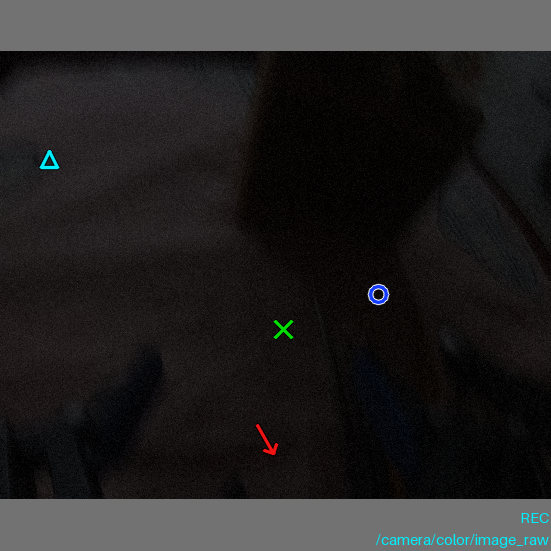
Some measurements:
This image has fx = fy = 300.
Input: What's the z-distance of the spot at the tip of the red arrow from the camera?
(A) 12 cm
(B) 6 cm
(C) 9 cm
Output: (A)
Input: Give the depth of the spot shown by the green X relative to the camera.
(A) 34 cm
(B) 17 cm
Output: (B)
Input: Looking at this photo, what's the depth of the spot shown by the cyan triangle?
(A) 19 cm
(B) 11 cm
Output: (A)
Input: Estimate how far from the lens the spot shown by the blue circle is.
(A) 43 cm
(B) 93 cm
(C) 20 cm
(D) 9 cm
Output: (C)
